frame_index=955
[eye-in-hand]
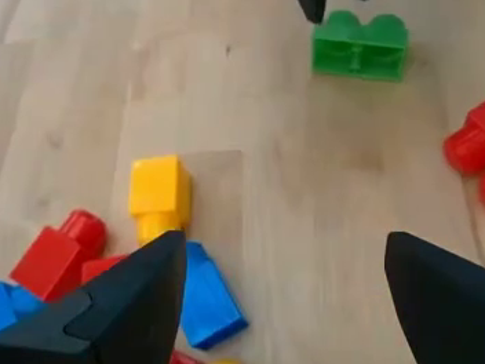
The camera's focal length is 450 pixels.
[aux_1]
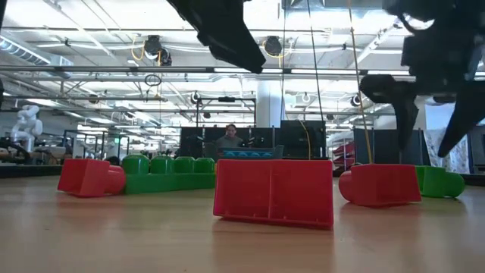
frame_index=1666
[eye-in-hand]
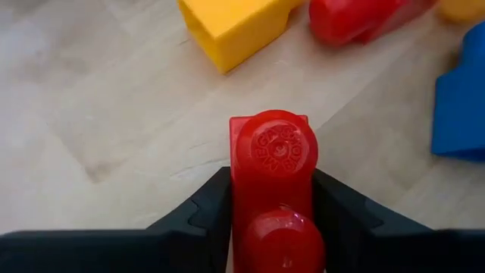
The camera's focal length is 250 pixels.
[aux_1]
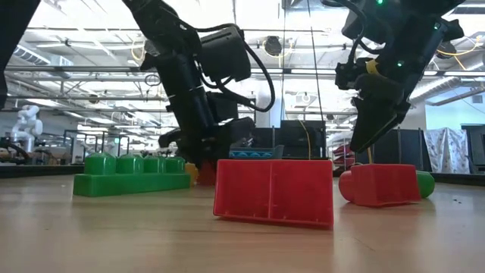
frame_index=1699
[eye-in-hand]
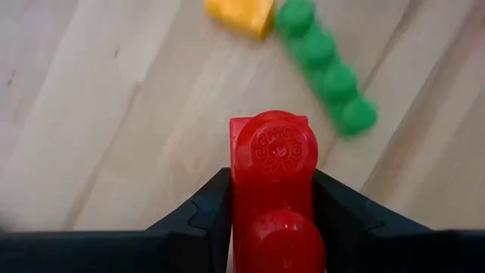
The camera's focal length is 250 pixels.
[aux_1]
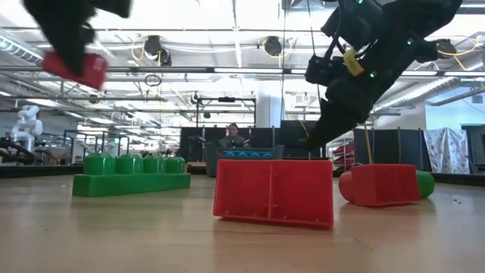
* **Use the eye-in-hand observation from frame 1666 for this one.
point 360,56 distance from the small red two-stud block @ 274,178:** 3.2 in
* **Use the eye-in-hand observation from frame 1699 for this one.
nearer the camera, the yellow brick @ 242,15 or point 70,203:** the yellow brick @ 242,15
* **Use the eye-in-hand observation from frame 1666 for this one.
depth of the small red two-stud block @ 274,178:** 3.0 in
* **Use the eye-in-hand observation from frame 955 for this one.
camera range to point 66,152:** 13.4 in
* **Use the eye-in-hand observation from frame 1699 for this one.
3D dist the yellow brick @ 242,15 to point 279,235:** 7.2 in
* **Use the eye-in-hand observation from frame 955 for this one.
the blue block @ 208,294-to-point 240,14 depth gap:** 4.9 in
